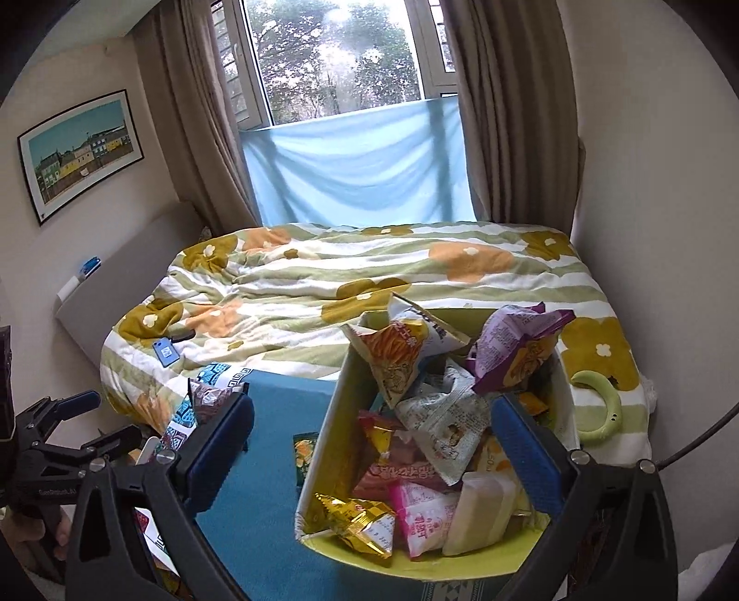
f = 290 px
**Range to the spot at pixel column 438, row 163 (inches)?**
48.1 in

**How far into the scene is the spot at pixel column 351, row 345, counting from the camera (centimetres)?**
33.5 cm

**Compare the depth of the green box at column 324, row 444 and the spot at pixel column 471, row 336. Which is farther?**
the spot at pixel column 471, row 336

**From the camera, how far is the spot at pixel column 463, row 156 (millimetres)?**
1170 mm

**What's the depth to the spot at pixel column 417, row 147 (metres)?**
1.190 m

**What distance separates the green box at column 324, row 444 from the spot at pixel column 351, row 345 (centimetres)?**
12.5 cm

